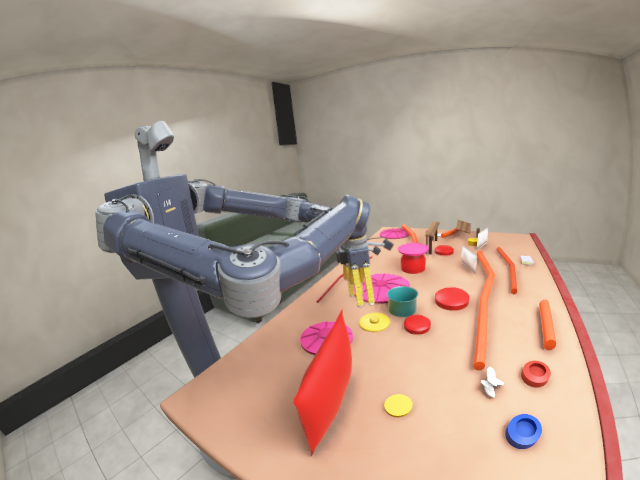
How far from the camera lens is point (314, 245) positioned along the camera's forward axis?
493mm

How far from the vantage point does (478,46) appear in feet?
7.080

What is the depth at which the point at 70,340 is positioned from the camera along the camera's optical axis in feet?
4.778

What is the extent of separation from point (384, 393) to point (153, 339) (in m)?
2.279

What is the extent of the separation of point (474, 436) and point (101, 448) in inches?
78.14

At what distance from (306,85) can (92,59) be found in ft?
9.558

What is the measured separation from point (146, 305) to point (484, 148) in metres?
3.991

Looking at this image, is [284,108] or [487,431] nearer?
[487,431]

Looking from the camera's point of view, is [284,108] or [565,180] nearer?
[565,180]

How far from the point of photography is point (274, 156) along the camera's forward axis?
3.583 metres

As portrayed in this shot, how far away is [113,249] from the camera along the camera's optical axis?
19.06 inches

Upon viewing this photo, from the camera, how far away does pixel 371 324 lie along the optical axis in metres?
0.906

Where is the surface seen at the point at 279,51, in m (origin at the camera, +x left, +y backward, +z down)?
(0.432, -2.361, -2.013)

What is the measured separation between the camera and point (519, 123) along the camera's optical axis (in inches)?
89.70

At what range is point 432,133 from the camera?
2894mm

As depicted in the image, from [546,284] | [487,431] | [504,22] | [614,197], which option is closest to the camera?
[487,431]

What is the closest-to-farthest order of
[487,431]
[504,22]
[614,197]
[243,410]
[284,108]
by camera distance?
[487,431] → [243,410] → [504,22] → [614,197] → [284,108]

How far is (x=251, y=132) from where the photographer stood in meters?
3.174

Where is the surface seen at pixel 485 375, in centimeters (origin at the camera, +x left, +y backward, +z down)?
(-45.7, -57.9, 37.4)

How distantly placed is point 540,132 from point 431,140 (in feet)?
4.555

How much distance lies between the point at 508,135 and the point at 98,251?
4.304m

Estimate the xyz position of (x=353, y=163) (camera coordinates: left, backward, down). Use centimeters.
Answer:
(-46.1, -358.2, -105.3)
